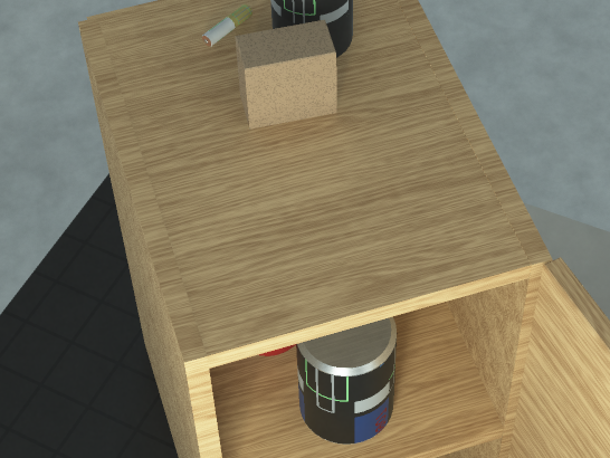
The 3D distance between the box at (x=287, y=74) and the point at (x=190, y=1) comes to 15 cm.
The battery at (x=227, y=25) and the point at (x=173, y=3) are 5 cm apart.
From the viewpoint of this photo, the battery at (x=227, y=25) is 109 cm away.
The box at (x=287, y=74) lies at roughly 101 cm from the camera.
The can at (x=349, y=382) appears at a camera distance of 106 cm.
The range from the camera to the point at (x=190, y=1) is 112 cm.
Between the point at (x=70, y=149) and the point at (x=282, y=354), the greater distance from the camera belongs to the point at (x=70, y=149).
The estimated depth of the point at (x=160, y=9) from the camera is 112 cm.
